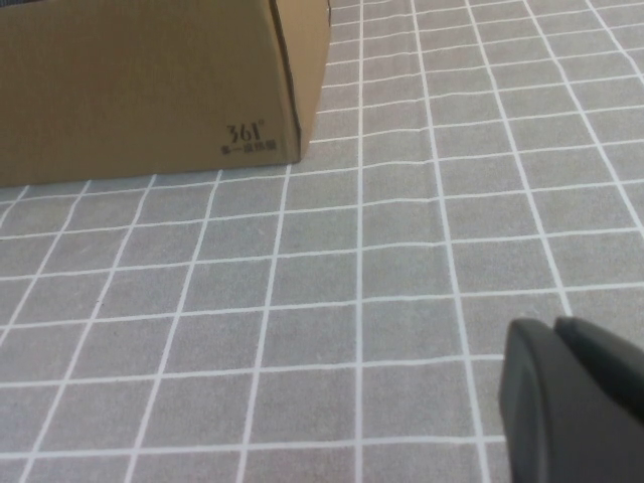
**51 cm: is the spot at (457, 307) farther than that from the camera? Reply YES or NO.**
NO

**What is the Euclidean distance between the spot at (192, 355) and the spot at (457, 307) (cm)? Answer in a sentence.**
The Euclidean distance from the spot at (192, 355) to the spot at (457, 307) measures 13.1 cm.

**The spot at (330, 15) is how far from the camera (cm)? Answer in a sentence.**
The distance from the camera to the spot at (330, 15) is 53.4 cm.

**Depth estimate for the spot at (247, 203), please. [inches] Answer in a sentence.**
The estimated depth of the spot at (247, 203) from the camera is 15.1 in.

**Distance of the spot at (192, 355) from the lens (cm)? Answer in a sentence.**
The distance from the camera to the spot at (192, 355) is 29.7 cm.

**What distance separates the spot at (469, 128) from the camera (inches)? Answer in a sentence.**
In this image, the depth of the spot at (469, 128) is roughly 16.0 in.

